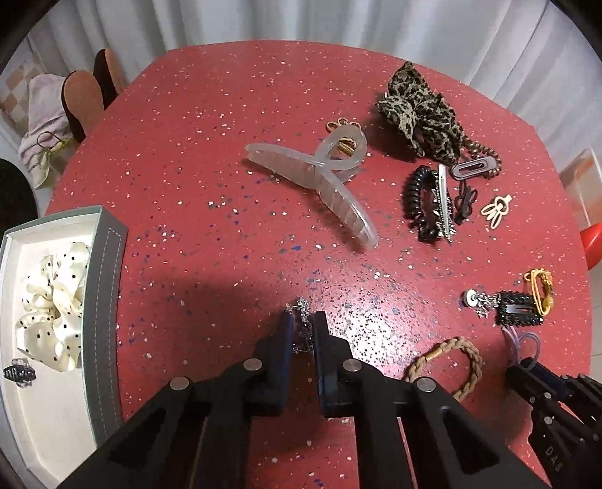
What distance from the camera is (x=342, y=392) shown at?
2.64 inches

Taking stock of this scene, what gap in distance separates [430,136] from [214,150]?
0.568 ft

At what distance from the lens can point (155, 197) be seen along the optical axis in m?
0.156

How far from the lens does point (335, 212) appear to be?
0.479ft

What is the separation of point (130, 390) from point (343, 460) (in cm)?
14.2

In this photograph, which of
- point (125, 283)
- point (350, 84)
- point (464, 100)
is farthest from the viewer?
point (464, 100)

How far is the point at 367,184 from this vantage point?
0.166 m

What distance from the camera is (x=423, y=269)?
0.471 feet

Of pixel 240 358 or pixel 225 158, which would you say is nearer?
pixel 240 358

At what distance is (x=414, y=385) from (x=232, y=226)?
0.435ft

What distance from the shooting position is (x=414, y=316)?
0.132m

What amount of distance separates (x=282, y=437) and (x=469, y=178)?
25.6 cm

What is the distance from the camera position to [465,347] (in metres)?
0.120

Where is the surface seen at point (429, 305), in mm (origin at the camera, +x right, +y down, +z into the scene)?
(83, 39, 135)

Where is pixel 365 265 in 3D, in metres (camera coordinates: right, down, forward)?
(0.040, 0.013, 0.143)

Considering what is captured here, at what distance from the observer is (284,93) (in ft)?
0.676

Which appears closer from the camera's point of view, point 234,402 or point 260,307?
point 234,402
